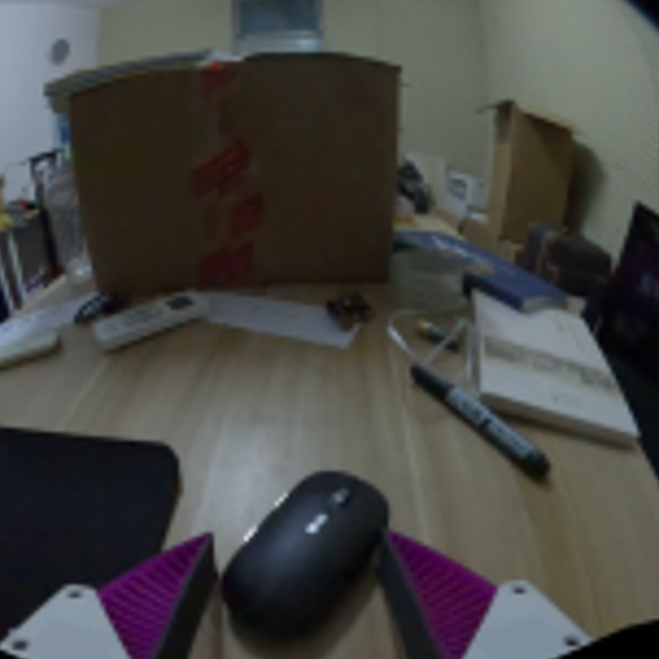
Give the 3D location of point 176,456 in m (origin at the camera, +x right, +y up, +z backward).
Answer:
(-0.099, -0.080, -0.223)

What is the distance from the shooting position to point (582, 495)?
0.703ft

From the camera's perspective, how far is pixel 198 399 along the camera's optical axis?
0.29 meters

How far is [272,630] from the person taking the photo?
0.12 m

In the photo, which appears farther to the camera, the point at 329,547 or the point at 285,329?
the point at 285,329

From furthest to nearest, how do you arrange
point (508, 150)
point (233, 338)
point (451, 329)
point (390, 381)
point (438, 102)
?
1. point (438, 102)
2. point (508, 150)
3. point (451, 329)
4. point (233, 338)
5. point (390, 381)

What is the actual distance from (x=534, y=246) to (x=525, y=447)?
1.65 meters

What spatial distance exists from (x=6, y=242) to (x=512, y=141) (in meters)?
3.05

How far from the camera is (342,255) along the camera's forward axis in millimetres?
494

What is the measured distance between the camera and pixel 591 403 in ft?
0.93

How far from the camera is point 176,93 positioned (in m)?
0.36

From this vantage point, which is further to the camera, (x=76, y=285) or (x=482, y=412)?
(x=76, y=285)

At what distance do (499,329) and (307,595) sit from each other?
34.0 centimetres

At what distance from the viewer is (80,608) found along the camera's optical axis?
0.07 meters

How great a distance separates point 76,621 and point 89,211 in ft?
1.58

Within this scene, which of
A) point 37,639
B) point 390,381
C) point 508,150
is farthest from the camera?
point 508,150

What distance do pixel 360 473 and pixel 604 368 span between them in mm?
314

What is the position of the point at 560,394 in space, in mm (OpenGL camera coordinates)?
(208, -48, -291)

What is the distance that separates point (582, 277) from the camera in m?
1.43

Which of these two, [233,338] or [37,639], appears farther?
[233,338]

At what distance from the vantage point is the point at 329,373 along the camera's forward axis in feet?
1.09

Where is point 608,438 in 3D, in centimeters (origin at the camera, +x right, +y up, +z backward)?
(25.3, -8.1, -25.9)

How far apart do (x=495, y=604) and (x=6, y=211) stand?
2.92 meters
